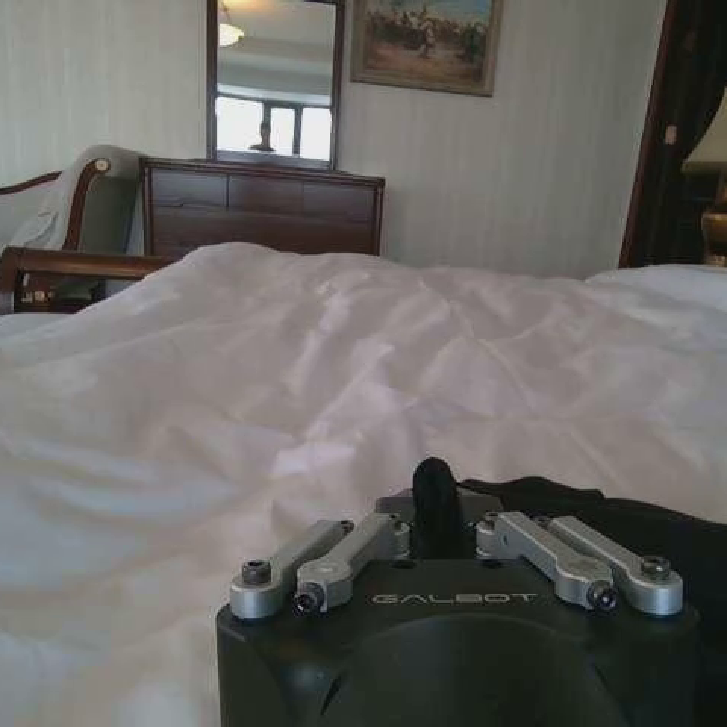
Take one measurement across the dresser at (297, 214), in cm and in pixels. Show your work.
Actual size ≈ 113.3 cm
Edge pixels: (145, 206), (381, 219)
Apparent size = √((381 − 145)² + (219 − 206)²) = 236 px
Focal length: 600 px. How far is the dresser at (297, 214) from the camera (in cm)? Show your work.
Depth = focal length × actual size / apparent size = 600 × 113.3 / 236 = 288.1 cm
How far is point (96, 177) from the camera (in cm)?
254.4
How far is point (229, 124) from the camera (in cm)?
320.1
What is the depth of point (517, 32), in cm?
330.9
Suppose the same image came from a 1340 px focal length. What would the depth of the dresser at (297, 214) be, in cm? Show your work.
Depth = focal length × actual size / apparent size = 1340 × 113.3 / 236 = 643.3 cm
